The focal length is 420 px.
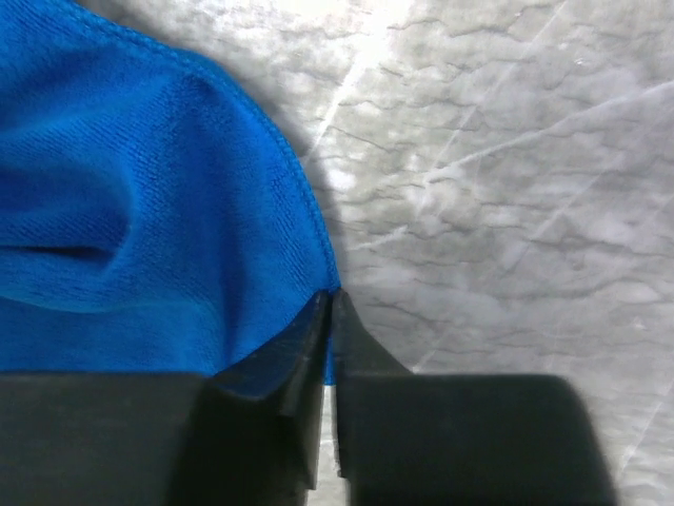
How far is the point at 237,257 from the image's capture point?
0.480 ft

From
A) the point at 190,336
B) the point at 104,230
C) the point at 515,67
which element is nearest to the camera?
the point at 515,67

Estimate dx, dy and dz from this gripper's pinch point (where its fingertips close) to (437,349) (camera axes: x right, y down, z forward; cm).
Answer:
(4.0, 1.8, 0.5)

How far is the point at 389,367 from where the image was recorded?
0.271 ft

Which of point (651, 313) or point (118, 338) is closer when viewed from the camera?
point (651, 313)

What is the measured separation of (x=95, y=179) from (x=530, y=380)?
0.14m

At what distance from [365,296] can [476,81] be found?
78mm

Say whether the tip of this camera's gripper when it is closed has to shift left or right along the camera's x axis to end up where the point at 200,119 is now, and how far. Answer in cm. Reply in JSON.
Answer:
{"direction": "left", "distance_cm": 3.9}

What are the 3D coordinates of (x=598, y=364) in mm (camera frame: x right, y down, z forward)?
(92, 41, 148)

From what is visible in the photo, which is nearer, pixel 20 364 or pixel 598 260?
pixel 598 260

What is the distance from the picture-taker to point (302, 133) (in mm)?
127

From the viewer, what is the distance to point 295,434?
8.2cm

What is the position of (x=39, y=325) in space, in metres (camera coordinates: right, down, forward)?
(-0.125, 0.030, 0.167)

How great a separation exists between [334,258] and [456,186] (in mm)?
47

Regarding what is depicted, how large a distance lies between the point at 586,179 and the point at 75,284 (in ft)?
0.54

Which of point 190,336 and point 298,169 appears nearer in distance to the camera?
point 298,169

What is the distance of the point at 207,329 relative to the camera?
158 millimetres

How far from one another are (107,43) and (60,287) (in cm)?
7.9

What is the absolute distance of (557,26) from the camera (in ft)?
0.35

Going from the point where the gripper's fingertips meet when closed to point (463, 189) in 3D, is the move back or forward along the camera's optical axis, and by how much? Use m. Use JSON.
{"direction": "back", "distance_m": 0.021}

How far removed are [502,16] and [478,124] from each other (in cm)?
2.8

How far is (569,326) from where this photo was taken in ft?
0.47

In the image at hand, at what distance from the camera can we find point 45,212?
0.14 metres

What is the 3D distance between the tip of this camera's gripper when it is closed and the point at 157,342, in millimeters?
75

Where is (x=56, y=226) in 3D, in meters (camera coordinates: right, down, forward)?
(-0.095, -0.008, 0.135)

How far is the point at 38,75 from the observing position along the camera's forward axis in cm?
12.2

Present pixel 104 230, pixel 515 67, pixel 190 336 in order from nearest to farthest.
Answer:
pixel 515 67 → pixel 104 230 → pixel 190 336
